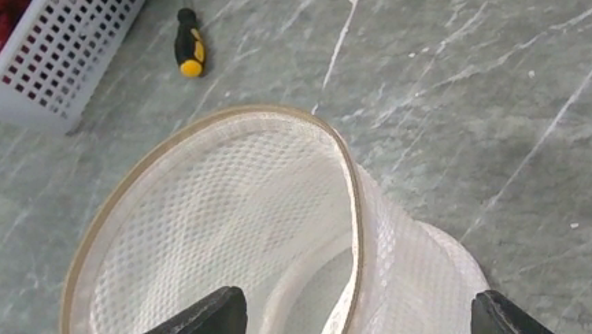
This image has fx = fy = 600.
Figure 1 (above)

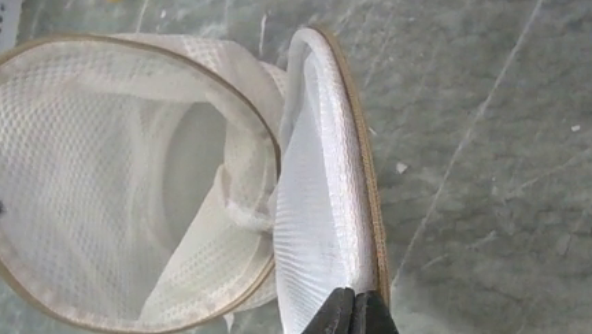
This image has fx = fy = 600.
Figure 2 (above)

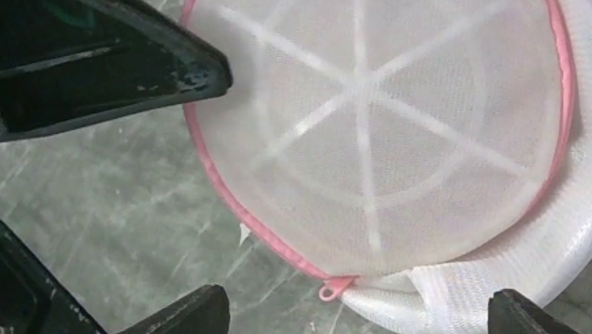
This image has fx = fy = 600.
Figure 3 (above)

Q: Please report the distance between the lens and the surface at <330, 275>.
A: 24.4 cm
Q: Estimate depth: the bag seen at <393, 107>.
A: 21.9 cm
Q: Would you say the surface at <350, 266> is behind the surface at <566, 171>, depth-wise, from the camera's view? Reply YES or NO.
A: YES
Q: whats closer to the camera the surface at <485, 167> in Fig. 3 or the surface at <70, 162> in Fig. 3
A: The surface at <485, 167> in Fig. 3
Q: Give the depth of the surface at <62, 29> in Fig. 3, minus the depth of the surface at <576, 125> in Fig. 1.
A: -11.2 cm
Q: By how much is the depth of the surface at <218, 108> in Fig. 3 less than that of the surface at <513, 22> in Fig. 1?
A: 14.4 cm
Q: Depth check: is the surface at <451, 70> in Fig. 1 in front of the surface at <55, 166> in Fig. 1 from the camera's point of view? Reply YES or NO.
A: YES
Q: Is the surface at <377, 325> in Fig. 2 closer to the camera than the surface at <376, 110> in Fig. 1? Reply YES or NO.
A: YES
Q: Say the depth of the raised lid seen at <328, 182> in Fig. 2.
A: 15.7 cm
